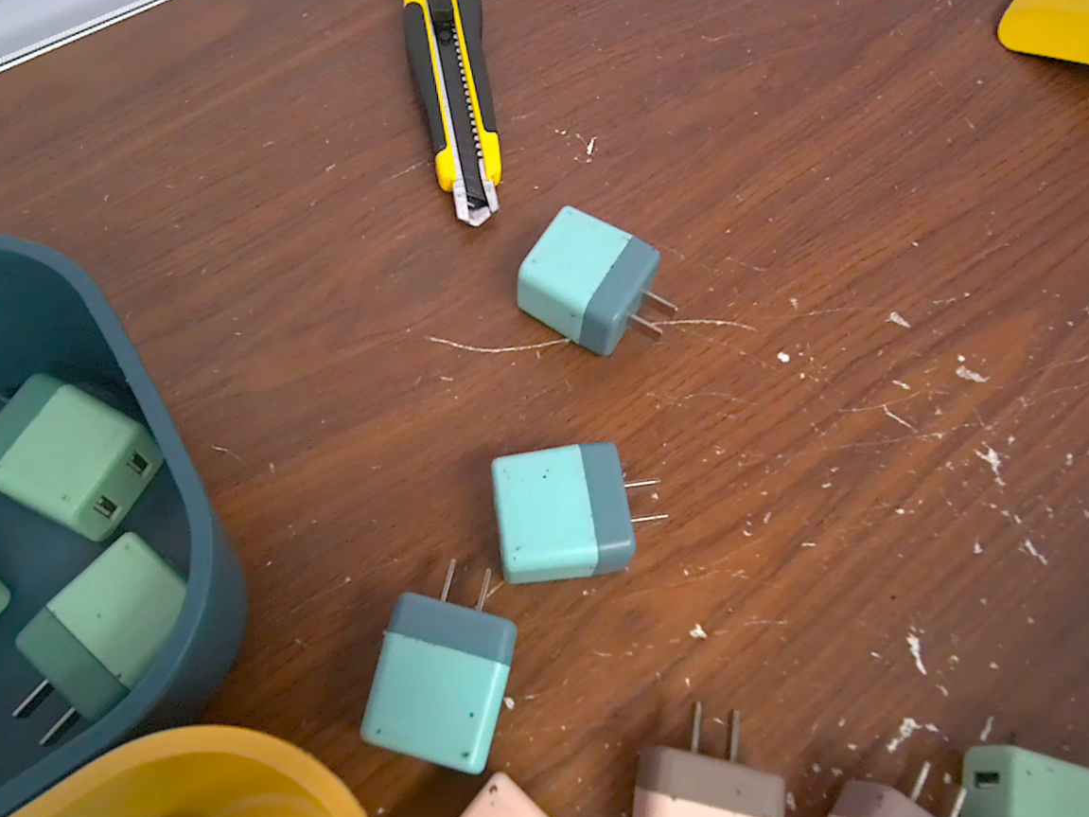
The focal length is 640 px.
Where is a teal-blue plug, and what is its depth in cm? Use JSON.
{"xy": [588, 268], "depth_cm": 25.3}
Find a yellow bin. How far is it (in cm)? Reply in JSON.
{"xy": [210, 785], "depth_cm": 17.9}
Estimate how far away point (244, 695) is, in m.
0.219
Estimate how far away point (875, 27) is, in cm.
34.7
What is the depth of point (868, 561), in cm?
24.3
